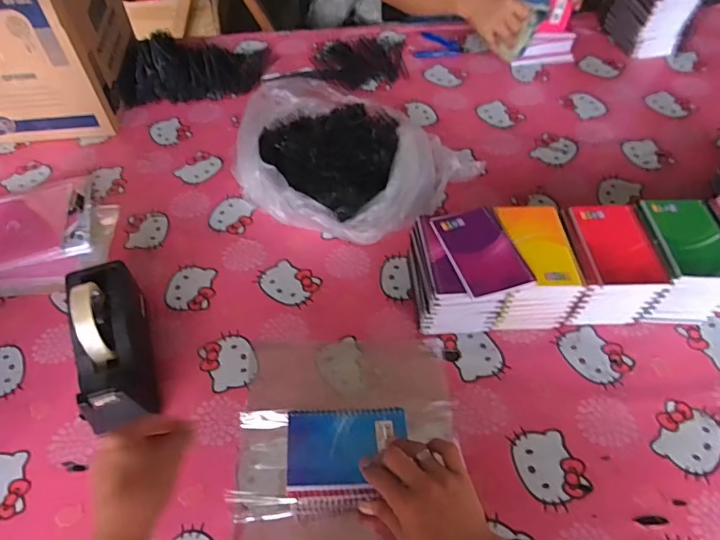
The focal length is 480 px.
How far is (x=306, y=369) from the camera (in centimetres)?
63.8

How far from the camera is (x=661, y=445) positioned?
59.8 centimetres

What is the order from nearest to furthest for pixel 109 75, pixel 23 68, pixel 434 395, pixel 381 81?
pixel 434 395, pixel 23 68, pixel 109 75, pixel 381 81

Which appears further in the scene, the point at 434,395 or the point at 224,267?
the point at 224,267

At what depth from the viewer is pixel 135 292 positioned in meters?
0.651

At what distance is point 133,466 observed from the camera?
1.231 feet

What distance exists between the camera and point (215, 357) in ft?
2.104

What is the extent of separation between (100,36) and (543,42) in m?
0.896

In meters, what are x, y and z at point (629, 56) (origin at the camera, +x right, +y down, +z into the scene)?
(0.567, -0.455, 1.100)

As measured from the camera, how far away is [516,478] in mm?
564

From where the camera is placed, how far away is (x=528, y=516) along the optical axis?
1.772ft

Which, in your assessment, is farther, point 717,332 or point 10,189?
point 10,189

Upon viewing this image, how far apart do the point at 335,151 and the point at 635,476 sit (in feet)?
1.938

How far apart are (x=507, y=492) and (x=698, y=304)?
0.364 metres

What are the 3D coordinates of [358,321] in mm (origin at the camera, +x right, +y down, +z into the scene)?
(-6, 74, 683)

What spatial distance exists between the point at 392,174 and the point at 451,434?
38.5cm

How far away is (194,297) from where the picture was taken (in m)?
0.702

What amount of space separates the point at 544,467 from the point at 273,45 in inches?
40.74

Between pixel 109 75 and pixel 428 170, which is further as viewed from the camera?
pixel 109 75

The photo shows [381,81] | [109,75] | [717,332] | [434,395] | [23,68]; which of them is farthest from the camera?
[381,81]

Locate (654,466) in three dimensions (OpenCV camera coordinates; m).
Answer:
(0.337, 0.228, 0.584)

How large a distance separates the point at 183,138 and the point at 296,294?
453 mm

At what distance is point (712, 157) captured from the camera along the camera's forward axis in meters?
0.937
